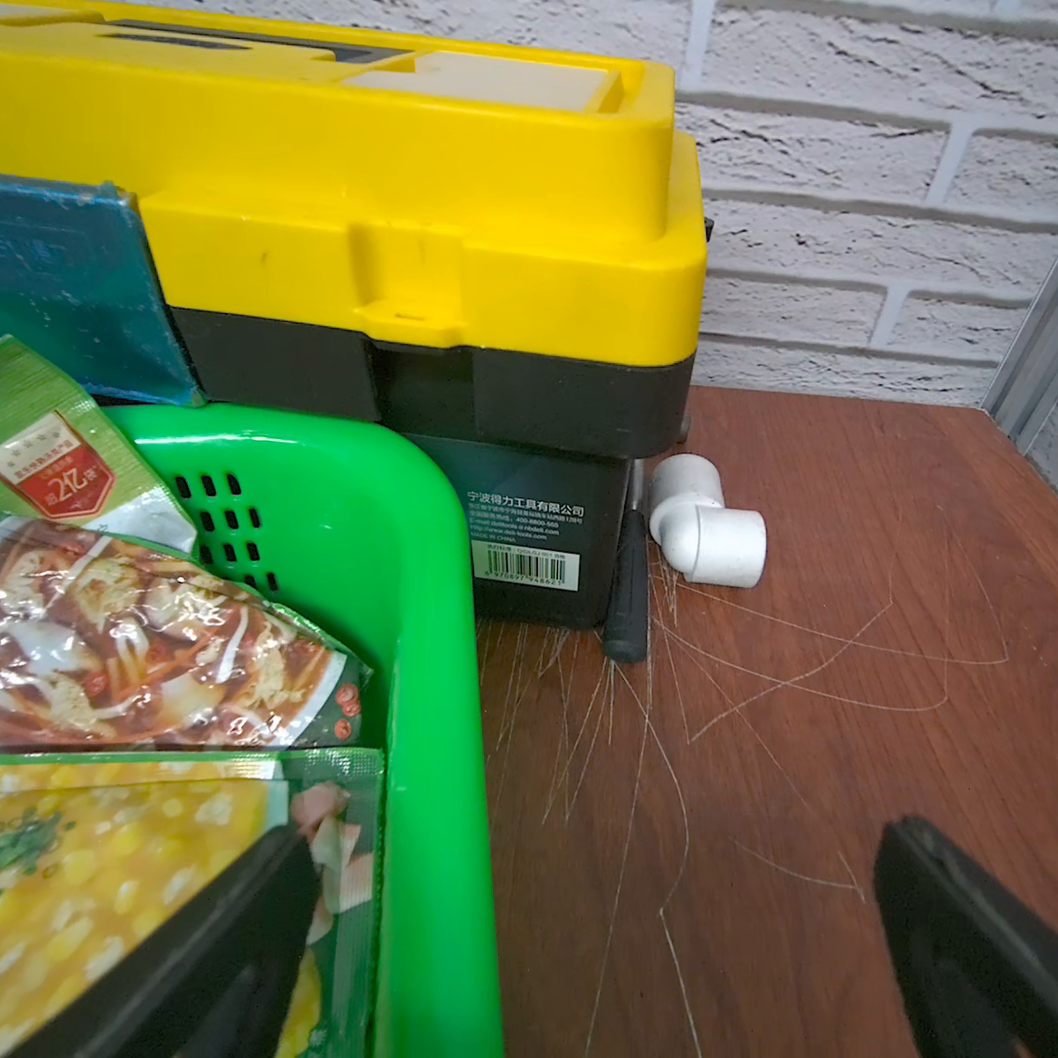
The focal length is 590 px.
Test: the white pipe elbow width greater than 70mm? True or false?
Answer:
False
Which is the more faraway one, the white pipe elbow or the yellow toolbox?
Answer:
The white pipe elbow
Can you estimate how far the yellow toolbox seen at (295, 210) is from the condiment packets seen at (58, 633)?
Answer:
123mm
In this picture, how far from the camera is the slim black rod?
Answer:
265mm
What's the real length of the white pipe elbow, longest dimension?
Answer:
80mm
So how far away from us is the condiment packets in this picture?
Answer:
160mm
